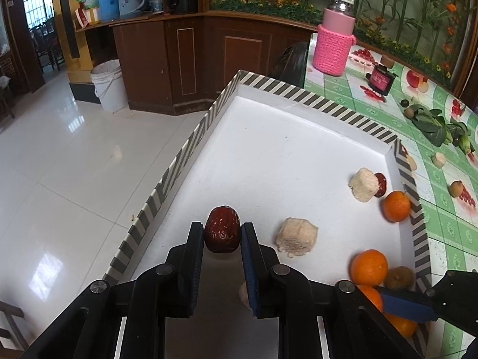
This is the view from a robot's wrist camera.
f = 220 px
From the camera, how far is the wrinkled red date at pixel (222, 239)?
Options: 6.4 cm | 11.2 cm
11.2 cm
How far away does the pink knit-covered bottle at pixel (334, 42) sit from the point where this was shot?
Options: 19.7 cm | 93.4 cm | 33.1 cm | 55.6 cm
33.1 cm
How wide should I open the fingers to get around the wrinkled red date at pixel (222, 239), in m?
0.020 m.
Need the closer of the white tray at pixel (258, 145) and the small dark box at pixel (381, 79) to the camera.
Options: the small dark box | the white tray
the white tray
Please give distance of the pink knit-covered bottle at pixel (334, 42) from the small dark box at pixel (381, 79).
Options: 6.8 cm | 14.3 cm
14.3 cm
